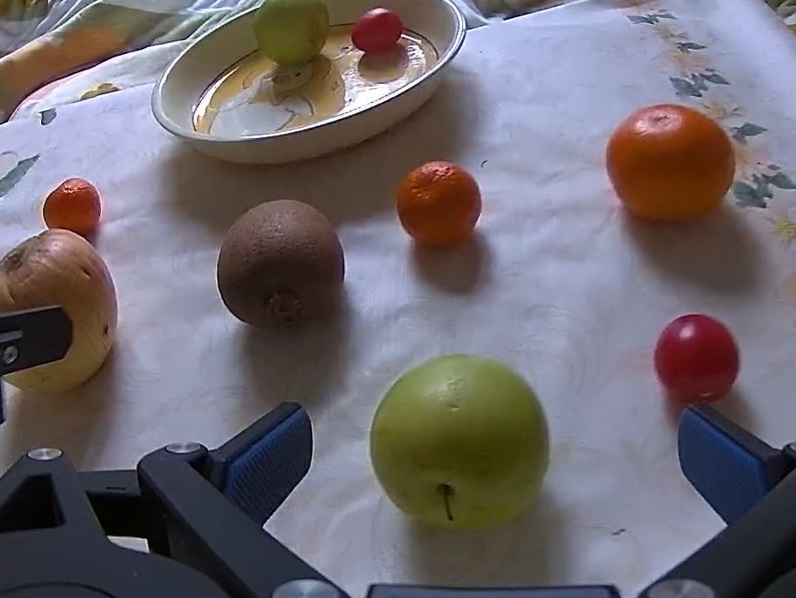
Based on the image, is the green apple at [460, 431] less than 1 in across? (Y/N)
N
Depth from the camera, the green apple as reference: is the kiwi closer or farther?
Farther
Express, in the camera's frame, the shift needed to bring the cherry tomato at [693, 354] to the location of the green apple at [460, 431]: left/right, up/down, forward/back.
3.0 in to the left, 0.5 in down, 1.9 in back
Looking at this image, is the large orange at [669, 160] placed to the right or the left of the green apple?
Right
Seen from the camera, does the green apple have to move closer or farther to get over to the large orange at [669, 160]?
Farther
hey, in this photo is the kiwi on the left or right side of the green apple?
Left
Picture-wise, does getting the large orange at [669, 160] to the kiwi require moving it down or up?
Down
